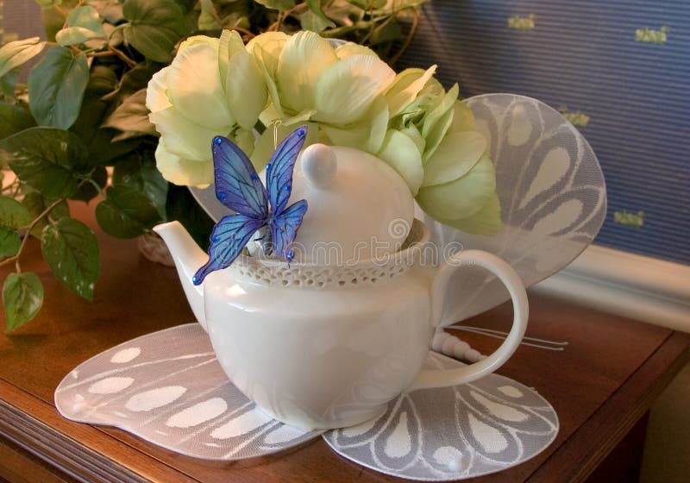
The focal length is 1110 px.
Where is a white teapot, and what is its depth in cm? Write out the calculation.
Location: (335, 300)
Opposite edges: (206, 329), (506, 264)
Apparent span = √((506 - 206)² + (329 - 264)²) = 307 px
True span ≈ 19.1 cm
Distance = focal length × true span / apparent span = 1110 × 19.1 / 307 = 69.1 cm
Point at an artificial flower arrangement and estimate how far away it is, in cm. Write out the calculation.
Location: (325, 116)
Opposite edges: (149, 84), (488, 157)
Apparent span = √((488 - 149)² + (157 - 84)²) = 347 px
True span ≈ 22.2 cm
Distance = focal length × true span / apparent span = 1110 × 22.2 / 347 = 71.0 cm
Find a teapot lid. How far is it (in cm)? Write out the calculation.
Location: (348, 206)
Opposite edges: (300, 154), (393, 252)
Apparent span = √((393 - 300)² + (252 - 154)²) = 135 px
True span ≈ 8.2 cm
Distance = focal length × true span / apparent span = 1110 × 8.2 / 135 = 67.4 cm
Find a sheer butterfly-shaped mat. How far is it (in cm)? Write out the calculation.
Location: (525, 194)
Opposite edges: (215, 218), (598, 166)
Apparent span = √((598 - 215)² + (218 - 166)²) = 387 px
True span ≈ 29.0 cm
Distance = focal length × true span / apparent span = 1110 × 29.0 / 387 = 83.2 cm
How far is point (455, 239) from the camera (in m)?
0.856
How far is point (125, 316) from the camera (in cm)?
90.5
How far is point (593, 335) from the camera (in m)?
0.899
